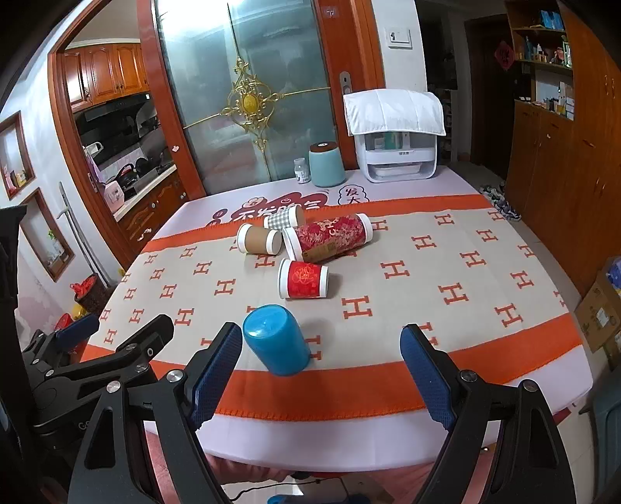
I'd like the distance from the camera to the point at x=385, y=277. 43.1 cm
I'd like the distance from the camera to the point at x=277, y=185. 84.9 cm
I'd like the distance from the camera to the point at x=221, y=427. 26.8 cm
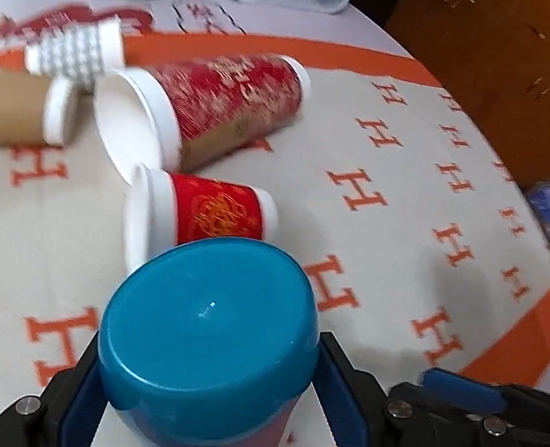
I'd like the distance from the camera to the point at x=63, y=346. 16.8 cm
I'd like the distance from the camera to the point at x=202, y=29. 41.2 cm
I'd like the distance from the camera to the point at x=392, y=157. 37.2 cm
